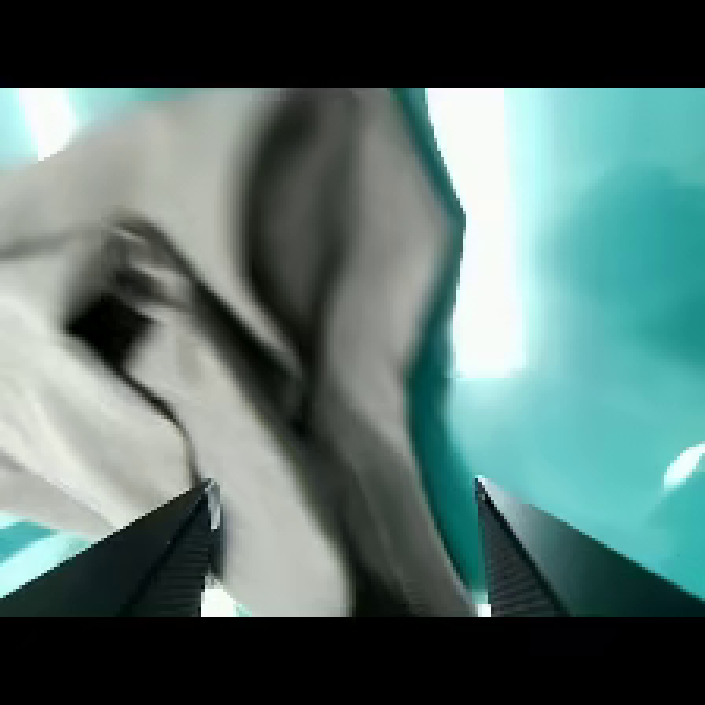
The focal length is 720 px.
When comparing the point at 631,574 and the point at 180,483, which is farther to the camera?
the point at 180,483

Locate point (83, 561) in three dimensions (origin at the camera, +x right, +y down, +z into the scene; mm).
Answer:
(-38, 29, 123)

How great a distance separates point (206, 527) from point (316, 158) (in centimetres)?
10.7

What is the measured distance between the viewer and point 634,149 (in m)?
0.164

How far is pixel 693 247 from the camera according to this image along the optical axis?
6.52 inches

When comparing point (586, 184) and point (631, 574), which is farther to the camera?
point (586, 184)

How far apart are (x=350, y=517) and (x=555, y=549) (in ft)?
0.449

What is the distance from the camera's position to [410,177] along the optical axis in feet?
0.636

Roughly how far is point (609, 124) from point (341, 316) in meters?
0.091

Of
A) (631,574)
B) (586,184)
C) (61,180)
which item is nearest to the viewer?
(631,574)

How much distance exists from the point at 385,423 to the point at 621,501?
0.242 feet

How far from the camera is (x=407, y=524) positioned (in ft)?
0.824

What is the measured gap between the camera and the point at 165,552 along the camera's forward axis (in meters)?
0.132

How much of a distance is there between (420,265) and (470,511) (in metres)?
0.084

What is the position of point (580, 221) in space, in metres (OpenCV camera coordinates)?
(0.067, -0.042, 0.177)

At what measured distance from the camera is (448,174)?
19.0 centimetres

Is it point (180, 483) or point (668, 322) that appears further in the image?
point (180, 483)

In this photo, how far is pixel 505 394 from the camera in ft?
0.691

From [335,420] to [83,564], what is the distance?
0.431ft

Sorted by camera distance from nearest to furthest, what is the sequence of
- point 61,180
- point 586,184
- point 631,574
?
point 631,574, point 586,184, point 61,180

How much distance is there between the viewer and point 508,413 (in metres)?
0.212

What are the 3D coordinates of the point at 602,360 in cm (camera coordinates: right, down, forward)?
(7.8, -0.8, 19.0)

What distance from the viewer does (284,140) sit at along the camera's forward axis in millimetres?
200
